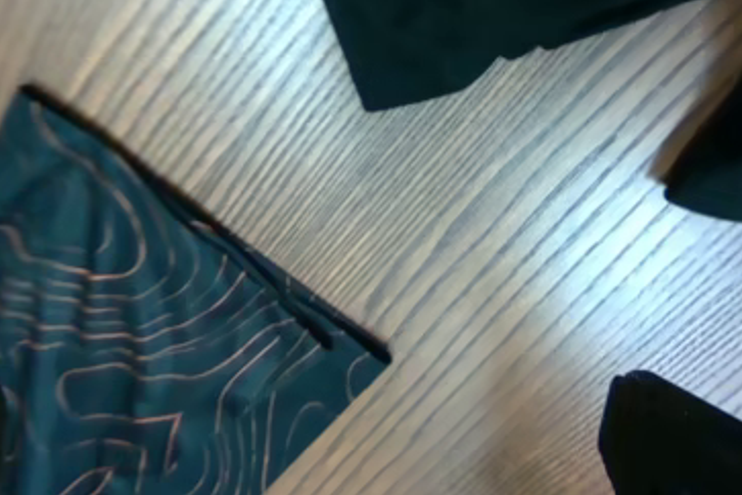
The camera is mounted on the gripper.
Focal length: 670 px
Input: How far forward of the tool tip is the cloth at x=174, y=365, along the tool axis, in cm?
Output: Around 18.6 cm to go.
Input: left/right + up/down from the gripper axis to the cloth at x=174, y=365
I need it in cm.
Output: It's 6.5 cm to the left and 15.9 cm down in the gripper's frame.
